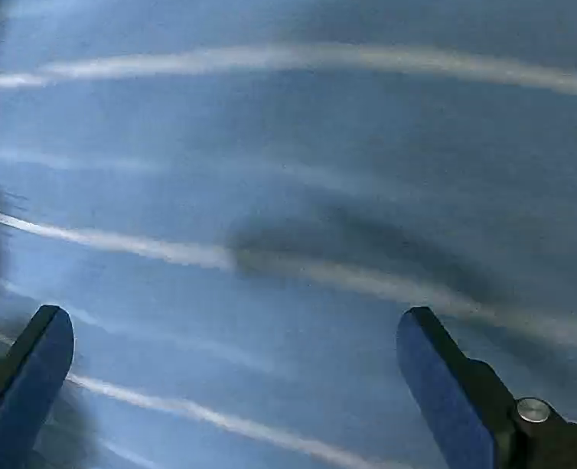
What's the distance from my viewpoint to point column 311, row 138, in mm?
126 mm
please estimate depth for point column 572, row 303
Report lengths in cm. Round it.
11 cm
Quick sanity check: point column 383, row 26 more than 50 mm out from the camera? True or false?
true
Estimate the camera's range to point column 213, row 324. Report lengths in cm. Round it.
15 cm
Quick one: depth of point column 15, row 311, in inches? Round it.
7 in
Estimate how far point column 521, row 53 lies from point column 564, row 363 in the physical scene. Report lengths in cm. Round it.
9 cm
